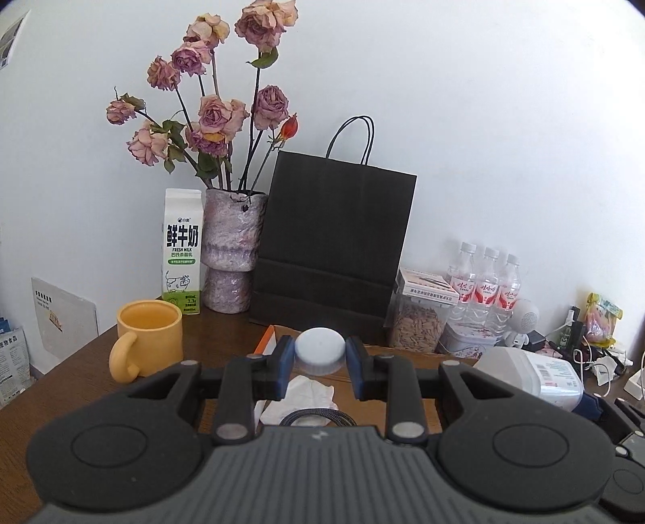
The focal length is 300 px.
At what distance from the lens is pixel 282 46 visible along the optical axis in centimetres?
54.4

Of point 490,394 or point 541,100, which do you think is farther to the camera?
point 541,100

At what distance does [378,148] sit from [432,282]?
0.295 m

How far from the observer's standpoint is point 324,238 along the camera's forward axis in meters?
0.533

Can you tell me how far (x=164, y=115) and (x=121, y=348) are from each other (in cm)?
58.2

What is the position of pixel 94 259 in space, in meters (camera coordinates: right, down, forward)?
(-0.665, -0.029, 0.705)

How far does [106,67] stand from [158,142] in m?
0.556

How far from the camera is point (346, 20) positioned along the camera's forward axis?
0.516 m

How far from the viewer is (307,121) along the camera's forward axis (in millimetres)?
585

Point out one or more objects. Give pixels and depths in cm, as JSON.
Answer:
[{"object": "brown table", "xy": [81, 362], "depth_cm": 31.4}, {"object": "white bottle cap", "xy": [320, 346], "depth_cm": 14.4}]

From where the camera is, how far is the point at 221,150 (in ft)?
1.463

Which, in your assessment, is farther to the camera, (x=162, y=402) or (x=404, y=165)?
(x=404, y=165)

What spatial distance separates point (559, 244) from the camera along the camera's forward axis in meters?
0.590

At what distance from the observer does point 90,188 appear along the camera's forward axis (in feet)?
2.156

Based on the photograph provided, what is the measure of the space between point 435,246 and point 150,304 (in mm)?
561

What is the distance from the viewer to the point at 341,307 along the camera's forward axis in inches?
21.86

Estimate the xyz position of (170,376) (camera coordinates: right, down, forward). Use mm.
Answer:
(-49, 35, 85)

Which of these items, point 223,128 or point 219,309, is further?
point 219,309
